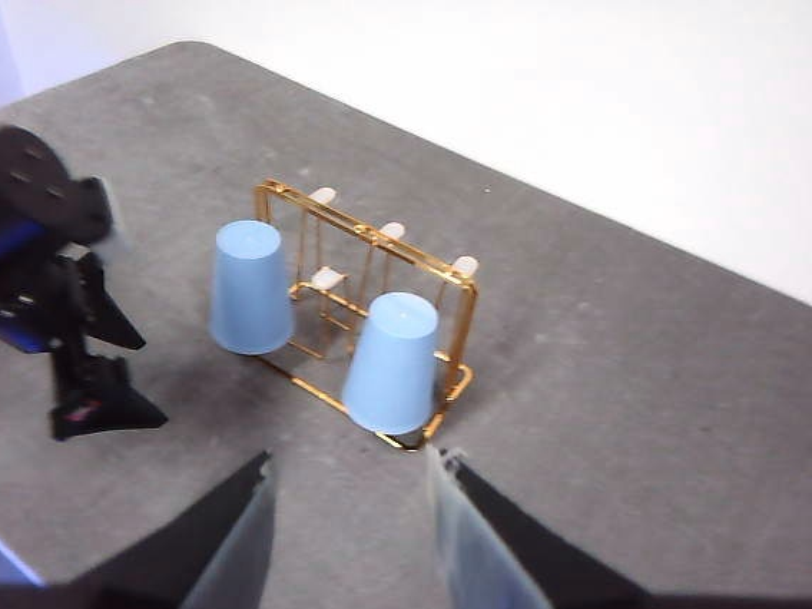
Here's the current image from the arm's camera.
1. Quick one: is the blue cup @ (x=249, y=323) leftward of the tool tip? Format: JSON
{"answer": true}
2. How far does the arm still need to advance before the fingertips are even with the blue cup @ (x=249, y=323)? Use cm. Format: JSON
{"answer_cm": 41.7}
